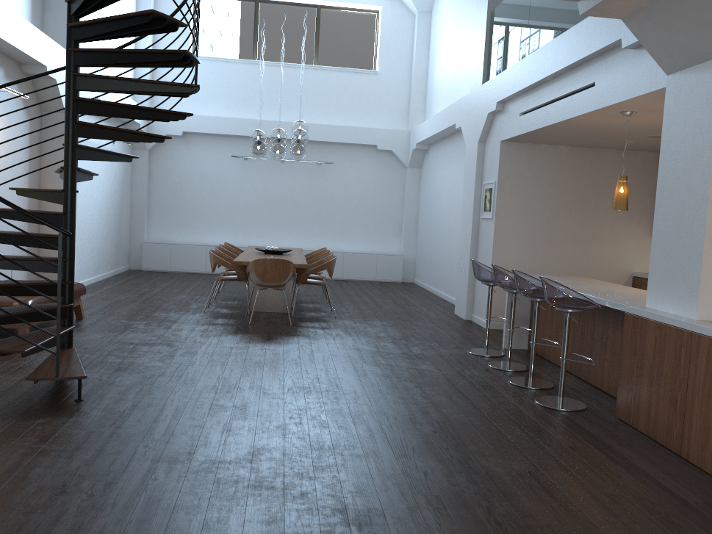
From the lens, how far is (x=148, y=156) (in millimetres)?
13949

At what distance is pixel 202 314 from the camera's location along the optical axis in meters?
8.64

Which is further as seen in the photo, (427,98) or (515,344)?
(427,98)

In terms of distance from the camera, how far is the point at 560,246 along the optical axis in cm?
879

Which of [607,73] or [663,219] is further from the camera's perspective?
[607,73]

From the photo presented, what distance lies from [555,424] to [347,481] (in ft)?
6.23

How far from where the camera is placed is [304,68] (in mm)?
14265

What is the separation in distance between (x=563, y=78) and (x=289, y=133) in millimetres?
8235

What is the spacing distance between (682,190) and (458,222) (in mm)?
6730

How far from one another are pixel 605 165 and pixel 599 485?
6101 millimetres

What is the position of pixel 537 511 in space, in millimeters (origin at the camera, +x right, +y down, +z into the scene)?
(899, 1212, 3223)

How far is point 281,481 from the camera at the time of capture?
3.41 metres

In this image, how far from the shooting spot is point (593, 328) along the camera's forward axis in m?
5.93

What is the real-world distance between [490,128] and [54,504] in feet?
24.5

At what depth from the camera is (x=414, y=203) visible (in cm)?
1448

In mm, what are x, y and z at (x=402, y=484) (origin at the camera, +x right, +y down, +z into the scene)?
(246, 1156, 3460)

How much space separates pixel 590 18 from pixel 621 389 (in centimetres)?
336

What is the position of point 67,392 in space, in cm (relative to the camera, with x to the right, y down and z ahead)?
(-211, 92, 477)

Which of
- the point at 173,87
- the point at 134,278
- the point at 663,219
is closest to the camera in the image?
the point at 663,219

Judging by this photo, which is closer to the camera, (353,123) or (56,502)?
(56,502)

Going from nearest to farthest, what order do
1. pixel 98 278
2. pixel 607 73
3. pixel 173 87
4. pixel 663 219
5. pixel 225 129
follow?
pixel 663 219, pixel 173 87, pixel 607 73, pixel 98 278, pixel 225 129

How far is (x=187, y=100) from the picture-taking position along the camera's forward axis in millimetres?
14047

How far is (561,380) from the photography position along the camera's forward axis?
17.0 ft
